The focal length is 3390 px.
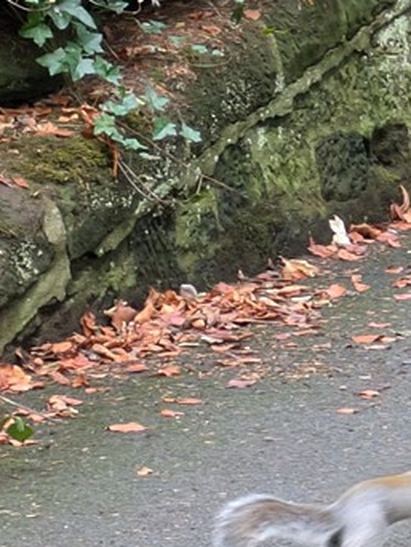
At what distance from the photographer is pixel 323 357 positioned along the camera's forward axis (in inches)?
608

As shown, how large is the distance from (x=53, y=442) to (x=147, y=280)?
11.5ft

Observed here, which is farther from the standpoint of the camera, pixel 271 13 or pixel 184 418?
pixel 271 13

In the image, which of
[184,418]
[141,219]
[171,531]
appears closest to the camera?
[171,531]

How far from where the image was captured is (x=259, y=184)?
18.5m

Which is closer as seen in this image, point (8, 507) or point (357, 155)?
point (8, 507)

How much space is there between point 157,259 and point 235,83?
4.85 feet

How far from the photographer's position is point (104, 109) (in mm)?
16974

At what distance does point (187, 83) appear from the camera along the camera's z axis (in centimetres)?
1781

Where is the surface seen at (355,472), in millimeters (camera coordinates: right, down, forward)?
(554, 733, 12465)

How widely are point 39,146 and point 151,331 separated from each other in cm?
107

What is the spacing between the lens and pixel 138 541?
11.6 metres

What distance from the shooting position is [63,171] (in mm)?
16324

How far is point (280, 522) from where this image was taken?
1046cm

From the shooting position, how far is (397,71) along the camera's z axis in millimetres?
20514

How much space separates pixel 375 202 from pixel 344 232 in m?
0.81

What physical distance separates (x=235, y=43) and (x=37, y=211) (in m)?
2.92

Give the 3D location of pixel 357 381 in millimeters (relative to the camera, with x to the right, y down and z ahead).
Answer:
(659, 468, 14693)

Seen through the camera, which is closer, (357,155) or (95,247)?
(95,247)

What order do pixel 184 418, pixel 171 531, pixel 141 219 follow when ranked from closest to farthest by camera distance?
pixel 171 531, pixel 184 418, pixel 141 219

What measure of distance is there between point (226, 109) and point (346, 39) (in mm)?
1907

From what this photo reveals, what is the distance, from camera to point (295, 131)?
19017 millimetres

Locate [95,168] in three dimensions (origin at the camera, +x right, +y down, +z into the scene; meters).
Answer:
(-0.54, -0.51, 16.56)
